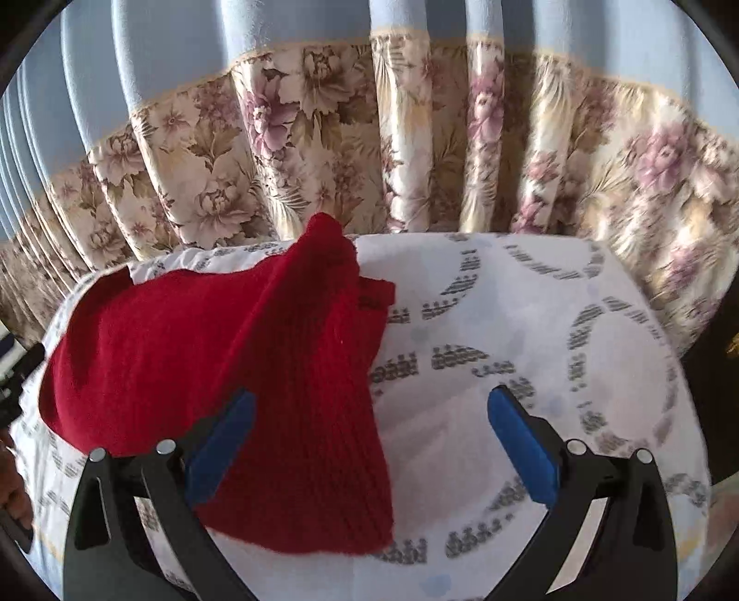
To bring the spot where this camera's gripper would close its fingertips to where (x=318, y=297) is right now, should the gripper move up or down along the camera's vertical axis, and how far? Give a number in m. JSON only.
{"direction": "up", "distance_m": 0.041}

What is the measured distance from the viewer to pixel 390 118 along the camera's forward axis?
31.7cm

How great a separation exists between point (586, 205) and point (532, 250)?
0.768 ft

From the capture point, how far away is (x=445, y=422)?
0.184 meters

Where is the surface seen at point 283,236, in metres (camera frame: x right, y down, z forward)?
(-0.148, -0.116, 0.461)

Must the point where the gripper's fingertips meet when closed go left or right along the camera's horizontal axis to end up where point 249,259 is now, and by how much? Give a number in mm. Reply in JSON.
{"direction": "left", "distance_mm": 153}

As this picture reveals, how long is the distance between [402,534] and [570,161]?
0.568m

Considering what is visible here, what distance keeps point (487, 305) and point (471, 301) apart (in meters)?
0.016

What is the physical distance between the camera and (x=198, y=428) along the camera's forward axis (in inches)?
2.96

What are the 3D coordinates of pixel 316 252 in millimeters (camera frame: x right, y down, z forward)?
(-42, -40, 214)

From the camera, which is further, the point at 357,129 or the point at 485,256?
the point at 357,129

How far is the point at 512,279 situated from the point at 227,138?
504 mm

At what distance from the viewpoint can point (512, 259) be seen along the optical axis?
0.290 m

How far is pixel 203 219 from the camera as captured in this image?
45.3 centimetres

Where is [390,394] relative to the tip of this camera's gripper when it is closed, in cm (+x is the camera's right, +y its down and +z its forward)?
(1.4, 3.0, 7.5)

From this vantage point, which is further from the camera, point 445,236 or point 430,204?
point 430,204

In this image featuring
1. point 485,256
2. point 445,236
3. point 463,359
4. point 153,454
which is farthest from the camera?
point 445,236

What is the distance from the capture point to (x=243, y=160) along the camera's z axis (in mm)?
437

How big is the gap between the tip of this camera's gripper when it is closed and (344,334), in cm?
5.7

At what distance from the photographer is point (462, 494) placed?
0.488 feet

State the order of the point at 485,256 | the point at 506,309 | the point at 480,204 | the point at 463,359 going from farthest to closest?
the point at 480,204
the point at 485,256
the point at 506,309
the point at 463,359

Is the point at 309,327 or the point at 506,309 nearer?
the point at 309,327

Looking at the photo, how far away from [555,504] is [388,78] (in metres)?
0.400

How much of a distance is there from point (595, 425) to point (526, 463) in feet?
0.531

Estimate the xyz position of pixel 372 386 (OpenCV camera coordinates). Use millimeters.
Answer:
(2, 63, 210)

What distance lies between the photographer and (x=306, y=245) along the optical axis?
0.212m

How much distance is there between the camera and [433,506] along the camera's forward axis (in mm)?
146
